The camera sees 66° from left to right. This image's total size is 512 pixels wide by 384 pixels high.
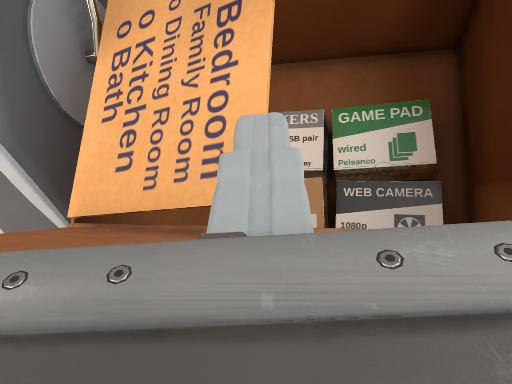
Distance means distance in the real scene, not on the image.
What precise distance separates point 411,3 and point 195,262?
0.75 m

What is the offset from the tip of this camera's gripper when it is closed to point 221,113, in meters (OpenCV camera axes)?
(-0.028, -0.035, 0.128)

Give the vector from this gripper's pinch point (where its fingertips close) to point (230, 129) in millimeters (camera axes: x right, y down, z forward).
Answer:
(-21, -21, 119)

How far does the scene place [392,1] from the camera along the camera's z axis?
0.68m

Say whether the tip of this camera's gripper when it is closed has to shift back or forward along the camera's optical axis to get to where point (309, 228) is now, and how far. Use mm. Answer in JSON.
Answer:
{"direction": "back", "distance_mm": 64}

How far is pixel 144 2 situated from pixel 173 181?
20.3cm

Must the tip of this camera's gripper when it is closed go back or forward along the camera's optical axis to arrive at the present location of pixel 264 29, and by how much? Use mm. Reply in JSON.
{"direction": "forward", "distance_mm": 126}

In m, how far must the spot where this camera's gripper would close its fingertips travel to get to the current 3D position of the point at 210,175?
0.12

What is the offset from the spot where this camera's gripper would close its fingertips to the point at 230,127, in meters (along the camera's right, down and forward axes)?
(-0.021, -0.023, 0.120)

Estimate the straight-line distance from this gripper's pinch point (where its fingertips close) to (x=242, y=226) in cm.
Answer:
7.0

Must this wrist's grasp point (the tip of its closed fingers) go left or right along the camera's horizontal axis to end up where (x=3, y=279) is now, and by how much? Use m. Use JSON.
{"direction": "left", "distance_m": 0.052}

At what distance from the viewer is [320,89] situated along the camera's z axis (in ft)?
2.77

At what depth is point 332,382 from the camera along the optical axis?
5.3 cm

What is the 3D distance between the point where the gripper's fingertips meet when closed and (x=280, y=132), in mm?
22

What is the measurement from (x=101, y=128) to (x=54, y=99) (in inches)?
10.24

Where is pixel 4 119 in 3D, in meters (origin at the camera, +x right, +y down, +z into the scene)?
(-0.317, -0.092, 0.493)

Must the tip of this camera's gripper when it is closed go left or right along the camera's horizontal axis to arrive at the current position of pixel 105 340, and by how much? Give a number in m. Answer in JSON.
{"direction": "left", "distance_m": 0.027}

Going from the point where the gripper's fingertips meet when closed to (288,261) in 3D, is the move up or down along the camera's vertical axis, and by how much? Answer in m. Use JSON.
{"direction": "down", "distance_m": 0.036}

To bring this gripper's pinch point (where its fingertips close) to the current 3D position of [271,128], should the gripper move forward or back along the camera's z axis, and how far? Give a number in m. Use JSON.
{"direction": "back", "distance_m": 0.019}

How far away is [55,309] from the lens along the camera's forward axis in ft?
0.23
